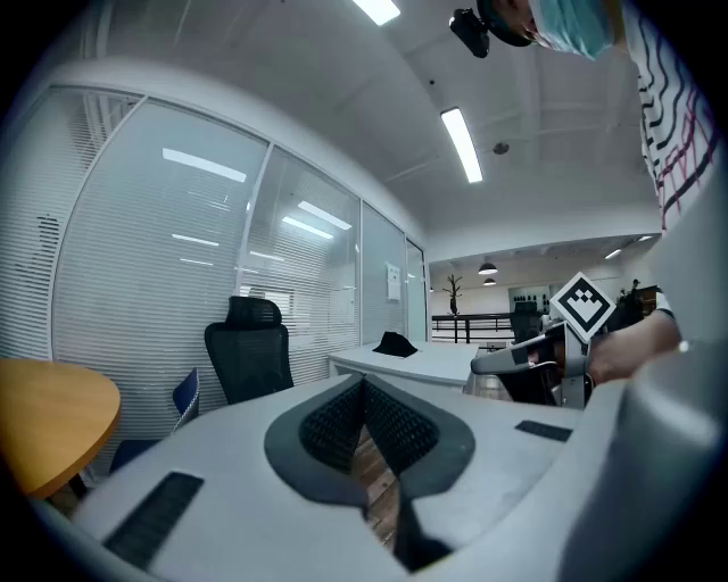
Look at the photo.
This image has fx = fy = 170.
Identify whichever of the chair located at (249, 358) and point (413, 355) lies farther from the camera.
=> point (413, 355)
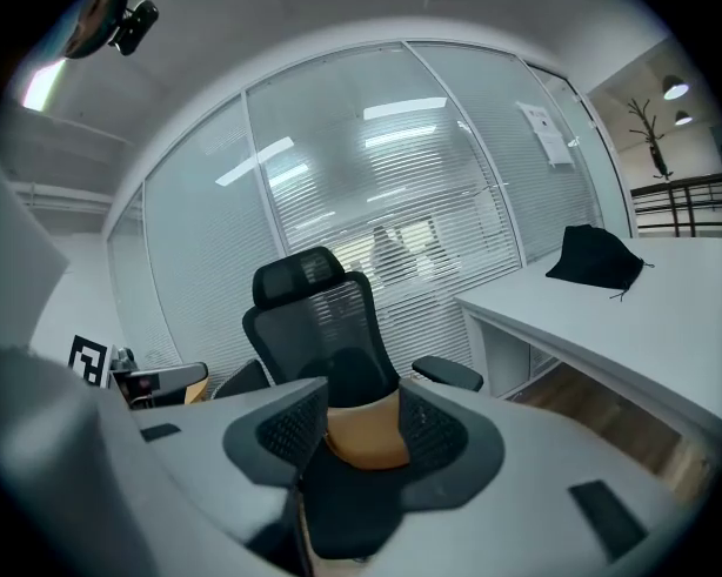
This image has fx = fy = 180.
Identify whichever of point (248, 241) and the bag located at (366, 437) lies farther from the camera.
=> point (248, 241)
